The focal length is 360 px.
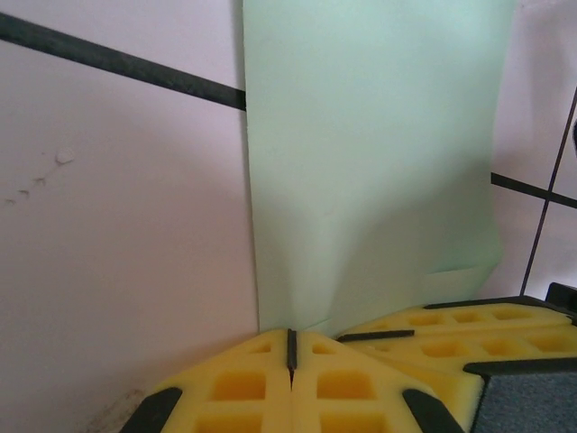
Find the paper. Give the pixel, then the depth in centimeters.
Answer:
(369, 162), 9.8 centimeters

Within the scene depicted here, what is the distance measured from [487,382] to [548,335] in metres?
0.030

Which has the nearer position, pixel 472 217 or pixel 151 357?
pixel 151 357

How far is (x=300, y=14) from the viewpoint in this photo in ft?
0.260

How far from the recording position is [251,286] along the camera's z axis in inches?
3.40

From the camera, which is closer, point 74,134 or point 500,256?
point 74,134

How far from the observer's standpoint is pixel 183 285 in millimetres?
78

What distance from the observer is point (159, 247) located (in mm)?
73

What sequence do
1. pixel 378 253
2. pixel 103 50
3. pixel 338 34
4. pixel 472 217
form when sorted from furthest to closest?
pixel 472 217 > pixel 378 253 > pixel 338 34 > pixel 103 50

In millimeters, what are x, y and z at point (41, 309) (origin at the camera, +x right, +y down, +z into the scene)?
(-45, 17, 65)

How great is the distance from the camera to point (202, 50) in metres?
0.070

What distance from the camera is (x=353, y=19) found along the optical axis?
0.086m

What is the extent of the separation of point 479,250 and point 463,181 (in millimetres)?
30

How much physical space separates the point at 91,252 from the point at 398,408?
61mm

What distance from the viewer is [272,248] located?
8.7 centimetres

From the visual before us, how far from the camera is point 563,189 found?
0.531ft

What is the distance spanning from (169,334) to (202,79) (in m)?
0.054

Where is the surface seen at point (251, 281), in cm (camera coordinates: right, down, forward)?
(-0.9, 1.5, 8.6)
